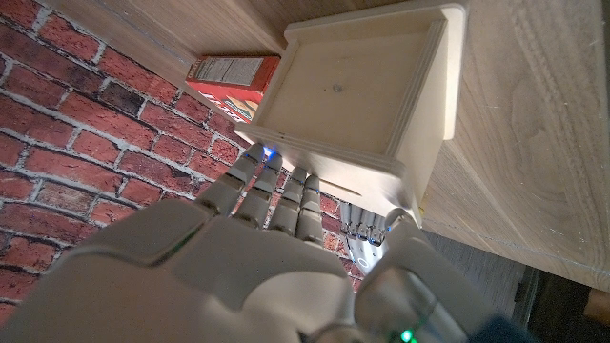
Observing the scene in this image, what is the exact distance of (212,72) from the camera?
319 mm

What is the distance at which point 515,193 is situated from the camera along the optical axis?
1.017ft

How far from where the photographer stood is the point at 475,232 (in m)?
0.621

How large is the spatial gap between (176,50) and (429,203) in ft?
2.076

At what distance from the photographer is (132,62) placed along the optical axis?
0.600 m

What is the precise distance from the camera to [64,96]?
0.544 meters

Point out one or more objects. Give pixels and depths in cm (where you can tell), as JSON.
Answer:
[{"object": "box", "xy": [353, 86]}, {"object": "red cracker package", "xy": [233, 70], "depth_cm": 29.4}]

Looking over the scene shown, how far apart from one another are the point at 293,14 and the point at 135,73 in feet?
2.114

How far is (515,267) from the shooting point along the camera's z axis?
1.881 meters

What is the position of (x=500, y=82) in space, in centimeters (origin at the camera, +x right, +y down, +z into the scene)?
(14.9, -6.9, 16.4)

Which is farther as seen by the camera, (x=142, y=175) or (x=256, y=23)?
(x=142, y=175)

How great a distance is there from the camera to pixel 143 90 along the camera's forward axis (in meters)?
0.617

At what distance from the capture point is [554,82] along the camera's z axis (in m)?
0.148

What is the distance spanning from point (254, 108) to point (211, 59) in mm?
113

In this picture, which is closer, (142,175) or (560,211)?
(560,211)

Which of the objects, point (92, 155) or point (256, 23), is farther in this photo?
point (92, 155)

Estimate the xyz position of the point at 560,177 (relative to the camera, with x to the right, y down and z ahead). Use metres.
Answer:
(0.275, -0.001, 0.232)

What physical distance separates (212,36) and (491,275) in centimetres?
267.2
